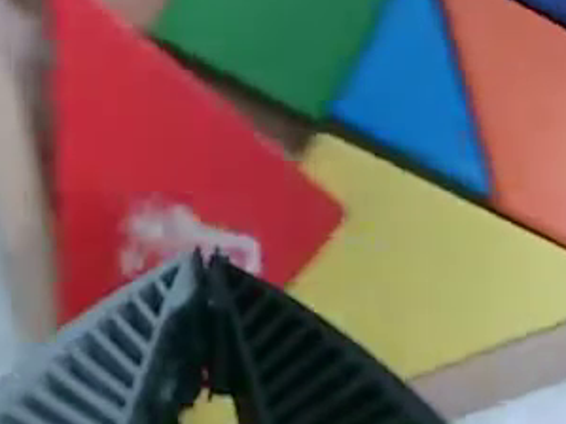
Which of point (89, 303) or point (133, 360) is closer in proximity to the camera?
point (133, 360)

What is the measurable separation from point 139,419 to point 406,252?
7.1 cm

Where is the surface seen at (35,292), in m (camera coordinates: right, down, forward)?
(-0.044, 0.014, 0.151)

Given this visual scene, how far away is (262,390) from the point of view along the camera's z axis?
0.334 feet

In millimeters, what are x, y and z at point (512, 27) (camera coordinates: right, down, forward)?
(42, -34, 155)

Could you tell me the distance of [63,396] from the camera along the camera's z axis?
9.9 centimetres

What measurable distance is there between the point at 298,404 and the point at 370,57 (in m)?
0.07

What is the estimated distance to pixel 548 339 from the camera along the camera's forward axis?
16.1cm

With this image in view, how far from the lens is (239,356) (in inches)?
4.28

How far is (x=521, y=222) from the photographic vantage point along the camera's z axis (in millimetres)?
158

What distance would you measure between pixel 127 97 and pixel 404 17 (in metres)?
0.05

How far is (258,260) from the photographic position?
5.97 inches

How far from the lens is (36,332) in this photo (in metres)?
0.15

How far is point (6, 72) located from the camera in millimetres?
148

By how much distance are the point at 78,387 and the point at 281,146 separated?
72 millimetres

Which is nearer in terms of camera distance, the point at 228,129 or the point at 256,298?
the point at 256,298

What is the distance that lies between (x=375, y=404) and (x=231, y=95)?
0.07 metres

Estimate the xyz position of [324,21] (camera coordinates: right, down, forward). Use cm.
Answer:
(0.8, -3.4, 15.1)

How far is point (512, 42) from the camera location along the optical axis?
0.16 meters

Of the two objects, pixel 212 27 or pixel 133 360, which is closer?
pixel 133 360

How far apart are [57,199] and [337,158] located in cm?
5.1
